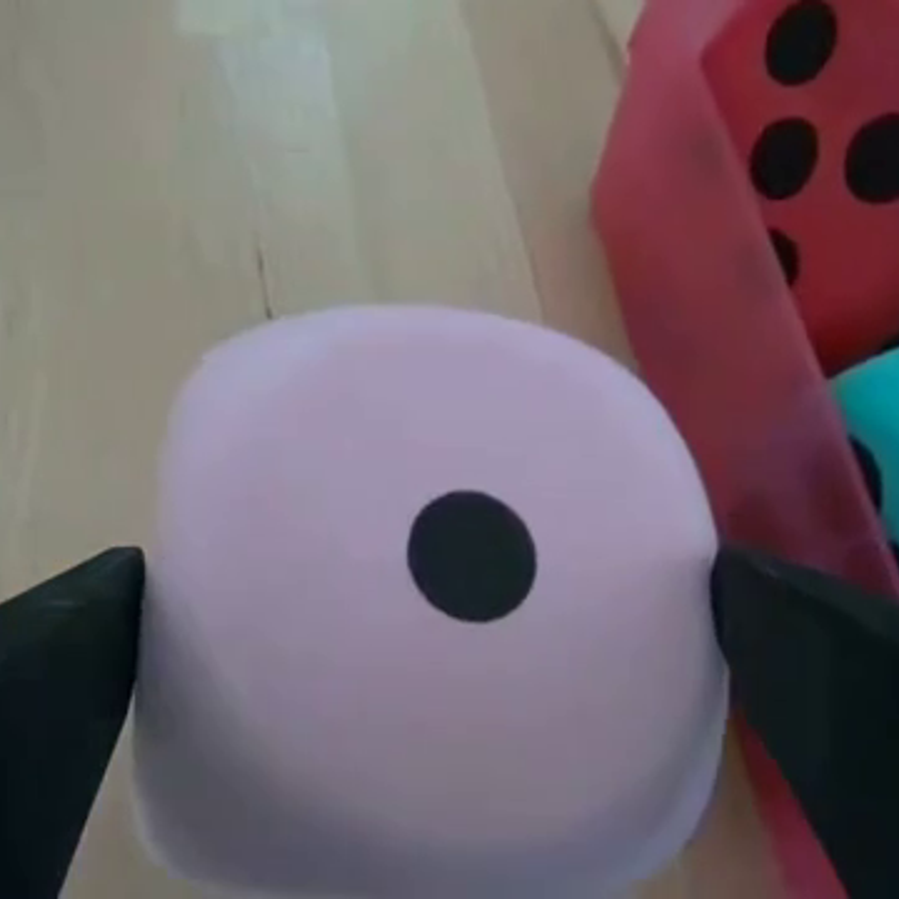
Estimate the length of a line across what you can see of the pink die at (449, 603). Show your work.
Actual size ≈ 7.3 cm
Edges: (148, 603), (707, 603)
Apparent size = 707 - 148 = 559 px
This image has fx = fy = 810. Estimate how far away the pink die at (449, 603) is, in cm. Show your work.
Depth = focal length × actual size / apparent size = 810 × 7.3 / 559 = 10.6 cm
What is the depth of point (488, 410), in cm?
11.2
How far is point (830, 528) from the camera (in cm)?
13.9
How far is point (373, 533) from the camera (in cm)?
10.3
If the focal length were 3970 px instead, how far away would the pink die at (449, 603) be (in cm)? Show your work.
Depth = focal length × actual size / apparent size = 3970 × 7.3 / 559 = 51.8 cm
